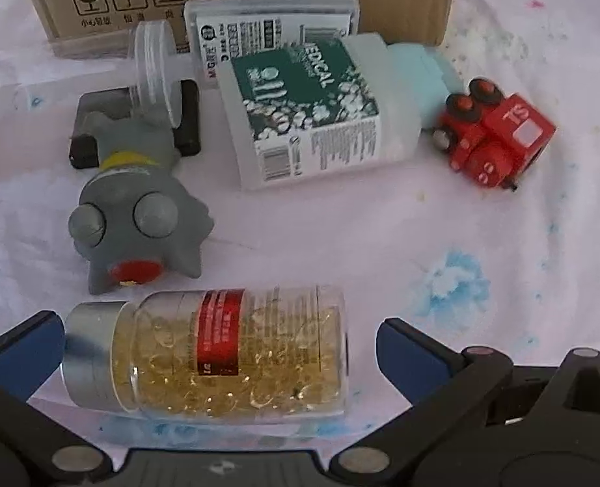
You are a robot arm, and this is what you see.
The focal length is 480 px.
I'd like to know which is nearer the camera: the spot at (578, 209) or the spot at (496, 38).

That would be the spot at (578, 209).

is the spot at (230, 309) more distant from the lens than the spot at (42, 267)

nope

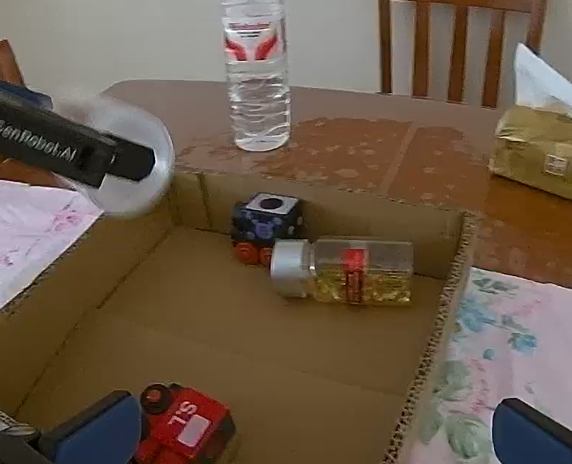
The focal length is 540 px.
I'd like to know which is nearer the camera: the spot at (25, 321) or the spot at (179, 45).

That would be the spot at (25, 321).

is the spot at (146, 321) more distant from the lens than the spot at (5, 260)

nope

